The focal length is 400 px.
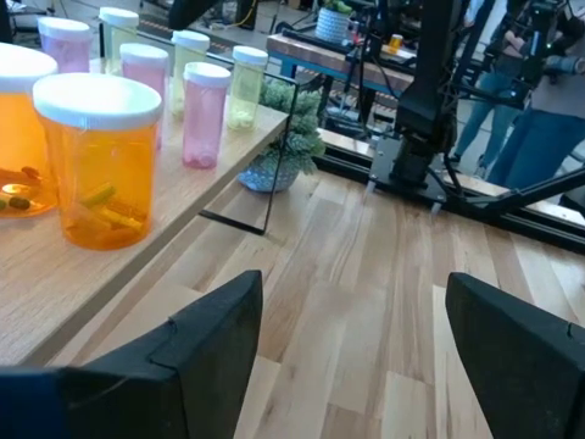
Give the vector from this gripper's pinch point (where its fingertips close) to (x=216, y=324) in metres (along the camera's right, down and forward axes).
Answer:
(-0.034, -0.001, -0.034)

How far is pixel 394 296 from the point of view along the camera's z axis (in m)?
0.426

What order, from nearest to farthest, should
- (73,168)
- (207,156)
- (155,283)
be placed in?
1. (73,168)
2. (207,156)
3. (155,283)

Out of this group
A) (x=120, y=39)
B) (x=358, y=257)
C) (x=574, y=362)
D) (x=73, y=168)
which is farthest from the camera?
(x=358, y=257)

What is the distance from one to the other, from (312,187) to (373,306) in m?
0.242

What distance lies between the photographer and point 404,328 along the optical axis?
1.272ft

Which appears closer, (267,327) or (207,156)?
(207,156)

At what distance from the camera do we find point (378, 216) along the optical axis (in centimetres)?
56.4

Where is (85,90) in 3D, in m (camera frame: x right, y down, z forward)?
(-0.081, -0.051, 0.163)

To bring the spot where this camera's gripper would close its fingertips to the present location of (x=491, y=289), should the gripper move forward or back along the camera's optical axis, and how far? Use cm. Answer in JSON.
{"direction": "back", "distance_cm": 2.0}

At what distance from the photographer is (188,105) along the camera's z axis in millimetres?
248

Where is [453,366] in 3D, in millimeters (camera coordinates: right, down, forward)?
(153, 139, 359)

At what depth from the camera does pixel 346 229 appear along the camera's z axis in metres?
0.519

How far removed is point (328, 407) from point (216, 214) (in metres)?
0.269

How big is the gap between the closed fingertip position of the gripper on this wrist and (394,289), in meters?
0.347

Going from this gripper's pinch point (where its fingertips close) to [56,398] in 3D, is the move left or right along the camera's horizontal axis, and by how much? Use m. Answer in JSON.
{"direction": "left", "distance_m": 0.041}

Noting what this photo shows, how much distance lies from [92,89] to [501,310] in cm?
16.7

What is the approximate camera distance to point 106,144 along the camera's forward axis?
15.8 centimetres

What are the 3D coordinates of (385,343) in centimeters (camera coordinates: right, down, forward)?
(8.9, 11.8, 36.8)

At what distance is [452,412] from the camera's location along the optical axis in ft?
1.042

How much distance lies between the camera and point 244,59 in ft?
1.013

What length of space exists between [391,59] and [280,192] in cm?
133.1

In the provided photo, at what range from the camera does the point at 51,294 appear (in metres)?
0.161

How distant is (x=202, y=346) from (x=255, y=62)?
284 mm

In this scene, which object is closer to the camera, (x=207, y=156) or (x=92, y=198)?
(x=92, y=198)

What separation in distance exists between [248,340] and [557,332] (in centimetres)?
6.4

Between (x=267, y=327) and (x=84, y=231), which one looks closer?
(x=84, y=231)
